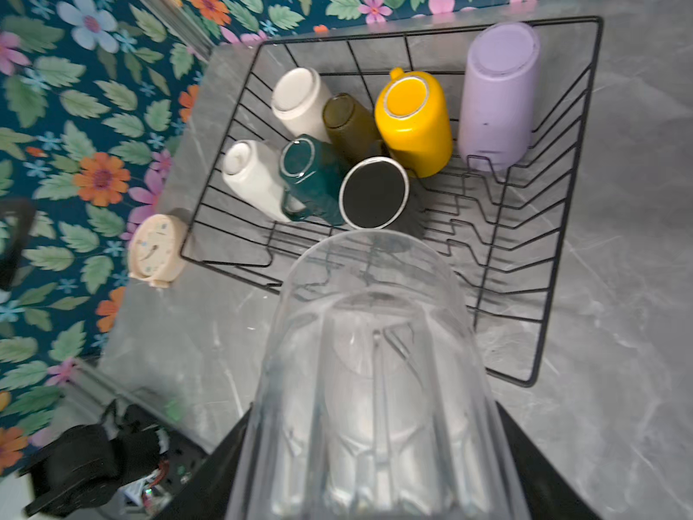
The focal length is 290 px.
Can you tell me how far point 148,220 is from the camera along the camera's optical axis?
2.021 ft

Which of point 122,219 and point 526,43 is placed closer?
point 526,43

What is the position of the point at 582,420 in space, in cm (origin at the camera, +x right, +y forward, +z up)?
(24.5, 28.5, -15.7)

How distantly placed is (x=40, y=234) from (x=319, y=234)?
0.55 m

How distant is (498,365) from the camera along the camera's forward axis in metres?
0.33

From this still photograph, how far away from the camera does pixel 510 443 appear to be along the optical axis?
7.2 cm

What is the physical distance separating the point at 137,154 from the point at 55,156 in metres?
0.14

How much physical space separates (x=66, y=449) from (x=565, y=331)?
24.23 inches

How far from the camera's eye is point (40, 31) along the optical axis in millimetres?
551

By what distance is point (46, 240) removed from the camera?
2.007 feet

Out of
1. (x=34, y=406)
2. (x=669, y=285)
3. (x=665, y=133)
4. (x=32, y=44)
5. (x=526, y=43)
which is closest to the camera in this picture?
(x=526, y=43)

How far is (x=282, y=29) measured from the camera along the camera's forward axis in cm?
63.6

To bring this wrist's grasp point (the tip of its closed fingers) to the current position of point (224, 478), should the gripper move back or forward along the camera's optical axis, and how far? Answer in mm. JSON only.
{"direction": "back", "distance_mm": 26}

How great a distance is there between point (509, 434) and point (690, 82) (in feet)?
1.58

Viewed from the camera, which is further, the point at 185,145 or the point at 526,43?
the point at 185,145

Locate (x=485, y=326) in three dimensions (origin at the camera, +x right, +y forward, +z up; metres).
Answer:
(0.170, 0.343, -0.076)

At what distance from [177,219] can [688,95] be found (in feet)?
2.61

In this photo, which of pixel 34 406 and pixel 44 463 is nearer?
pixel 44 463

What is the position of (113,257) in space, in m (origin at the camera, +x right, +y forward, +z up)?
(-0.518, 0.707, 0.006)

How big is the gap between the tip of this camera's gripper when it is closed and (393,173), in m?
0.25

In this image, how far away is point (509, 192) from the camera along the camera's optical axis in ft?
1.18

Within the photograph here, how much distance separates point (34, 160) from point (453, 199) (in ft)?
2.43

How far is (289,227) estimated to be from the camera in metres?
0.51

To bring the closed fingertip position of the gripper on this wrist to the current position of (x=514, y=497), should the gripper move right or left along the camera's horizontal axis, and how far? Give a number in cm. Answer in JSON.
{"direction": "right", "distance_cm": 2.7}

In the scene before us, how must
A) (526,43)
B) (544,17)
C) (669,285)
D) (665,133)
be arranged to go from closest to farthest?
(526,43) → (669,285) → (665,133) → (544,17)

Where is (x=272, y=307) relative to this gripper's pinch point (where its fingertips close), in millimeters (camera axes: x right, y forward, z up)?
(-123, 391, -23)

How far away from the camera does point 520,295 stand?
0.33 m
